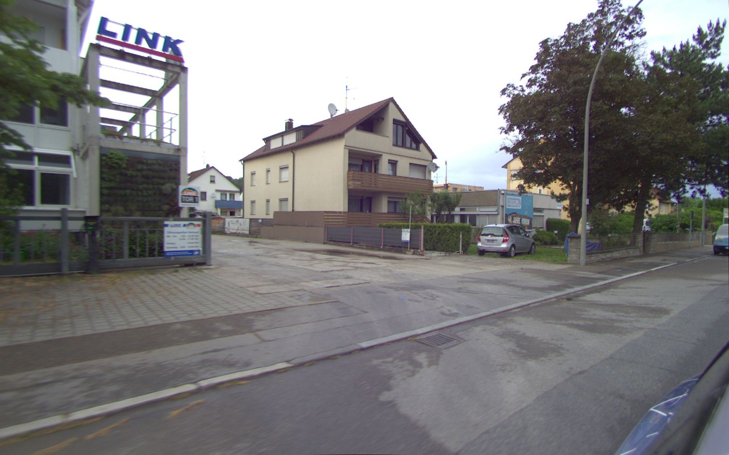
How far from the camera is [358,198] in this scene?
27736 mm

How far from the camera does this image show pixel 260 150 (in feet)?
117

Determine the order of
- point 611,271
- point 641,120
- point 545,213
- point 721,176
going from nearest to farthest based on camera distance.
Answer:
1. point 611,271
2. point 641,120
3. point 721,176
4. point 545,213

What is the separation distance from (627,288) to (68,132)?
61.7 feet

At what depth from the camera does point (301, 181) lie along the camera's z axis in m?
28.9

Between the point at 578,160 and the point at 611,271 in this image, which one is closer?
the point at 611,271

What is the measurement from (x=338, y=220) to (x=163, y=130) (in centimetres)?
1121

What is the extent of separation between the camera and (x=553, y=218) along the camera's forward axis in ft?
121

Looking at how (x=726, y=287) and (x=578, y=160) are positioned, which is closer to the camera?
(x=726, y=287)

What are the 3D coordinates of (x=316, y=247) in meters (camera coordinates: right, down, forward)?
(-2.41, 1.30, 21.26)

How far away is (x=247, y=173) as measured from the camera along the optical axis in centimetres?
3639

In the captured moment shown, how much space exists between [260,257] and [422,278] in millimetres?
7738

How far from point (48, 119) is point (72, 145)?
4.60 feet

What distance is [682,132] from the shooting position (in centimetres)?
1519

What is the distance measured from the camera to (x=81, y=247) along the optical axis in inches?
413

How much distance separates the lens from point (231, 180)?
5772cm

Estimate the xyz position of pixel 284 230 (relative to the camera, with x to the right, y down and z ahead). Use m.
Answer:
(-5.36, 0.50, 27.11)

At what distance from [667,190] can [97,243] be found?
2608 cm

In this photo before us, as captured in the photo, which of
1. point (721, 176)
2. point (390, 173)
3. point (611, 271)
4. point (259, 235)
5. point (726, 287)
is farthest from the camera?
point (259, 235)

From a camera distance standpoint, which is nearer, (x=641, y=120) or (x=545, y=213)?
(x=641, y=120)

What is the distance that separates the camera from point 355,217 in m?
24.6

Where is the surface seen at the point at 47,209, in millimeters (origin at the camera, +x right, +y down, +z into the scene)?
(-10663, -453, 12870)

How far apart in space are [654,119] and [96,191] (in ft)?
66.3
